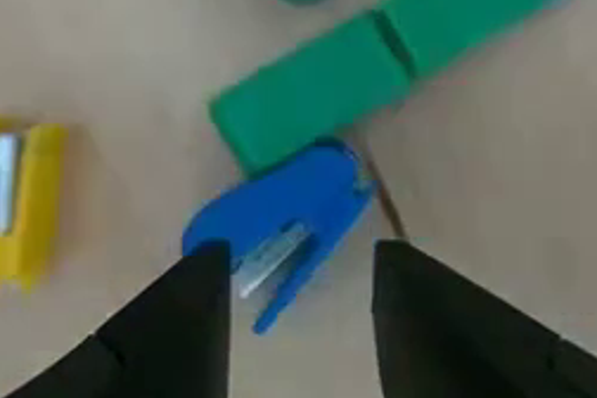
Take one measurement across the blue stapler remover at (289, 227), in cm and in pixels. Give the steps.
True size: about 2.3 cm
Opposite edges: (244, 181), (322, 260)
Apparent size = sqrt((322 - 244)^2 + (260 - 181)^2) = 111 px
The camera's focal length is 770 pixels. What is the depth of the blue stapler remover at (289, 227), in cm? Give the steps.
Distance from the camera = focal length * true size / apparent size = 770 * 2.3 / 111 = 16.0 cm
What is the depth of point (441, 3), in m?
0.150
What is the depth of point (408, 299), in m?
0.088
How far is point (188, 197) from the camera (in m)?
0.170
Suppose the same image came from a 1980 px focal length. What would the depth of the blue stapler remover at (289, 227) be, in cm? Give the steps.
Distance from the camera = focal length * true size / apparent size = 1980 * 2.3 / 111 = 41.0 cm
